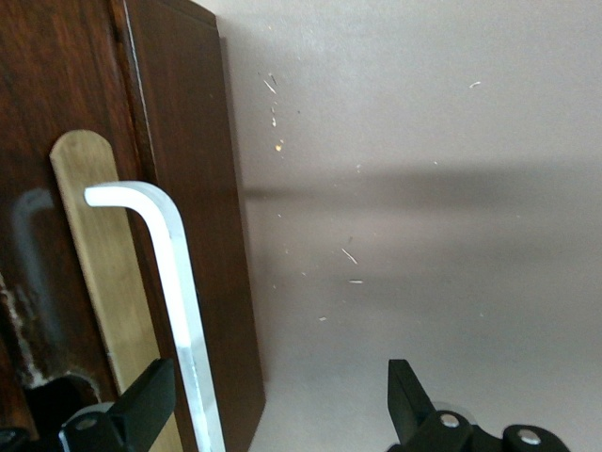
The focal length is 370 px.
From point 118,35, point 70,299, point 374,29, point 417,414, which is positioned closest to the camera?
point 417,414

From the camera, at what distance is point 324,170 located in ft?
0.91

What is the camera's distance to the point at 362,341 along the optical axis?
318 millimetres

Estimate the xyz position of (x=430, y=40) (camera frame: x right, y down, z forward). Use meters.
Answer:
(0.083, -0.124, 0.237)

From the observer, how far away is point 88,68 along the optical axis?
0.14 metres

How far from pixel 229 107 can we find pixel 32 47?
0.528 feet

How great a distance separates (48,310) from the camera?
12.6cm

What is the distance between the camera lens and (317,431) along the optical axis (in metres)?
0.36

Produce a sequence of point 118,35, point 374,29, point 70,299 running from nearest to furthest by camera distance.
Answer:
point 70,299 → point 118,35 → point 374,29

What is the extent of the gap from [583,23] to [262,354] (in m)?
0.34

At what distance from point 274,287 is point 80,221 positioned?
198 mm

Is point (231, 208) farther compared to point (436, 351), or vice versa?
point (436, 351)

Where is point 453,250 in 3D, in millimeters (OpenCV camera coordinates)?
(114, 15, 277)

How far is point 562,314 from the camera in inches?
10.90

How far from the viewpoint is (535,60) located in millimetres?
229

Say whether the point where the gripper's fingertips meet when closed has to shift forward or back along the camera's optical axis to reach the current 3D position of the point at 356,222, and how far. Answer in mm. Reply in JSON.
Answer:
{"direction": "forward", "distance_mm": 121}

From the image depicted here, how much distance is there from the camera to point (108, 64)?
0.511 ft

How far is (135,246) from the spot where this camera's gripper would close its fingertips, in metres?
0.09

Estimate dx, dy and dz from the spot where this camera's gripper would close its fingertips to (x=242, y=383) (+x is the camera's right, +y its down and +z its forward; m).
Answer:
(-0.040, 0.063, 0.132)

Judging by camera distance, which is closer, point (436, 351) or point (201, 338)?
point (201, 338)

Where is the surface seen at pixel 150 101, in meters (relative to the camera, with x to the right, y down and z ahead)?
(-0.075, -0.063, 0.177)

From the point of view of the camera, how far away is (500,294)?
28.1cm

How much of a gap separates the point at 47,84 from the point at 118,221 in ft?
0.19

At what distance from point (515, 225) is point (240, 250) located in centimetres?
20.8

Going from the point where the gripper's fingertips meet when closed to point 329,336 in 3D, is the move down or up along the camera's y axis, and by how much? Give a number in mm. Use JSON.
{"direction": "down", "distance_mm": 32}

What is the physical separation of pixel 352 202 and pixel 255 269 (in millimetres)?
102

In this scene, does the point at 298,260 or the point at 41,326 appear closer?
the point at 41,326
